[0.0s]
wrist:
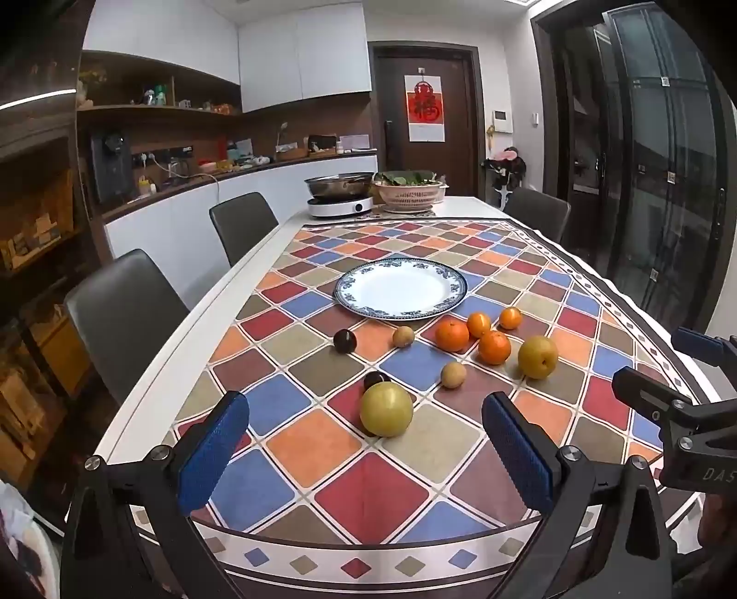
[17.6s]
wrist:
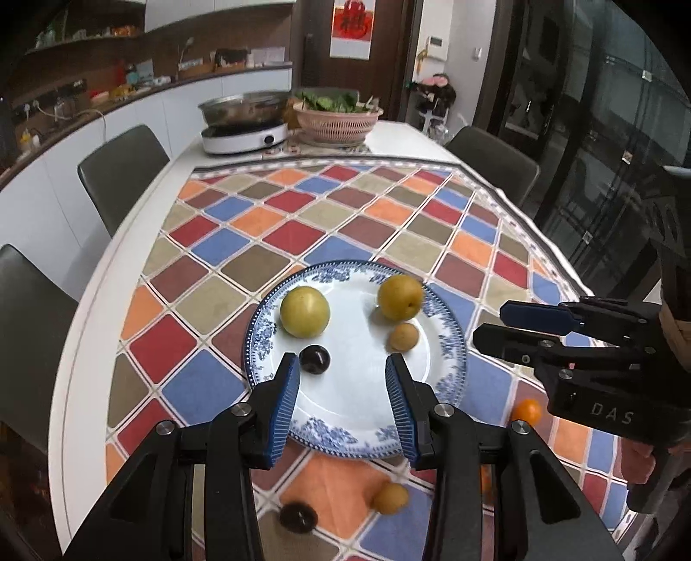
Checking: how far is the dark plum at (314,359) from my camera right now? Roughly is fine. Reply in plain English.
Maybe 22 cm.
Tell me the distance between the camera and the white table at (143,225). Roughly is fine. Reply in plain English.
Its depth is about 38 cm.
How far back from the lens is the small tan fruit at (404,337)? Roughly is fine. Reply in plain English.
About 25 cm.
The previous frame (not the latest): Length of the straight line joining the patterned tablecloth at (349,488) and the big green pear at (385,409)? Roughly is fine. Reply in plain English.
Around 7 cm.
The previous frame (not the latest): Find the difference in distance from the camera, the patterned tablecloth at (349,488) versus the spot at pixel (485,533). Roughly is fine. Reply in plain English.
5 cm.
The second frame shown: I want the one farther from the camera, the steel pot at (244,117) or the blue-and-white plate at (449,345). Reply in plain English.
The steel pot, by depth.
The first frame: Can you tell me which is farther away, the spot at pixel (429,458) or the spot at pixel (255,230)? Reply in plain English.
That's the spot at pixel (255,230).
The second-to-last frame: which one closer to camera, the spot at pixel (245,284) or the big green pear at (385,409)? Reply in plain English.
The big green pear at (385,409), by the look of it.
